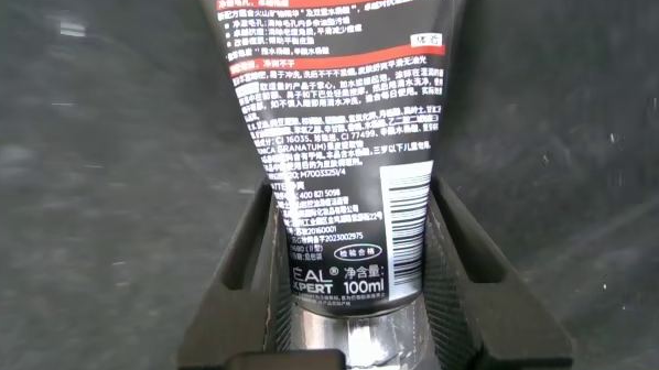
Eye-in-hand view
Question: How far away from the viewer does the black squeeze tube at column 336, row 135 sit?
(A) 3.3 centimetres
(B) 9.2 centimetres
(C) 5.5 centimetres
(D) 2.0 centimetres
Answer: (B) 9.2 centimetres

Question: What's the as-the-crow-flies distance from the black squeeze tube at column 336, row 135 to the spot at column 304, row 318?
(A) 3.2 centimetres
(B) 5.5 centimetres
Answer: (B) 5.5 centimetres

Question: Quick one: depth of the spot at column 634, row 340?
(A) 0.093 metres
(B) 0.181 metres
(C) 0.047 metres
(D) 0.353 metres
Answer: (B) 0.181 metres

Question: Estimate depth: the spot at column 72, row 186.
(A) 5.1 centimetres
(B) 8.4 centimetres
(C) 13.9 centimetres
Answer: (C) 13.9 centimetres

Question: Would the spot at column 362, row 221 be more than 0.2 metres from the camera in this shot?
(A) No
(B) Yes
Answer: (A) No

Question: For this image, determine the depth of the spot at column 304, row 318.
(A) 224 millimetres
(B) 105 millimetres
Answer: (B) 105 millimetres

